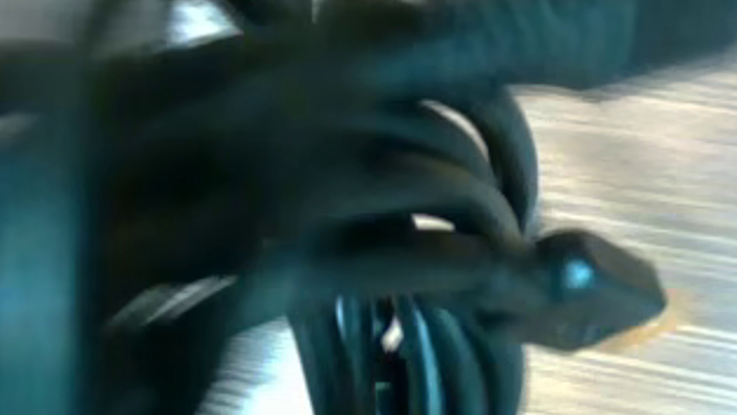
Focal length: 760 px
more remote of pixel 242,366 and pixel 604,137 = pixel 242,366
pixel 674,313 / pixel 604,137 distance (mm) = 51
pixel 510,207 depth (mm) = 183
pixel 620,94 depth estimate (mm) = 187
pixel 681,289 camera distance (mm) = 197
